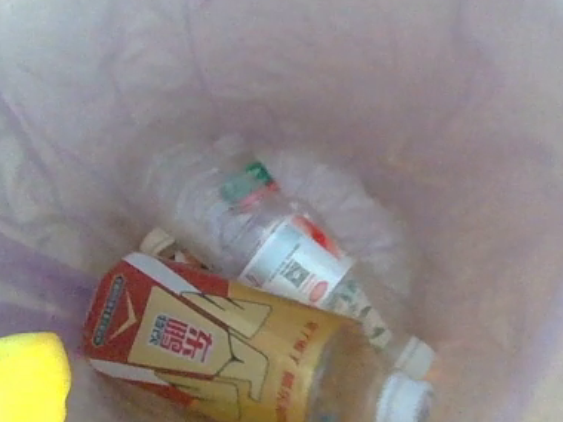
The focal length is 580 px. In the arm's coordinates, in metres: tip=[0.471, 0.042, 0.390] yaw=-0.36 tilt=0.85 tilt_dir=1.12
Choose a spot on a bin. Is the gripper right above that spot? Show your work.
Bin: at (489, 85)
Going straight down, the gripper lands at: (315, 379)
Offset right in the picture ≈ 0.073 m
Offset up in the picture ≈ 0.123 m
Picture right, in the arm's axes = (cos(yaw), sin(yaw)) = (cos(-0.36), sin(-0.36)) = (0.936, -0.352)
Picture up, in the arm's axes = (-sin(yaw), cos(yaw)) = (0.352, 0.936)
Move = offset right × picture right + offset up × picture up = 0.073 × (0.936, -0.352) + 0.123 × (0.352, 0.936) = (0.112, 0.089) m
Target = tip + move = (0.471, 0.042) + (0.112, 0.089) = (0.583, 0.131) m
Length of the move = √(0.112² + 0.089²) = 0.143 m
Lined up (within 0.02 m)? 0.143 ≥ 0.02, so no
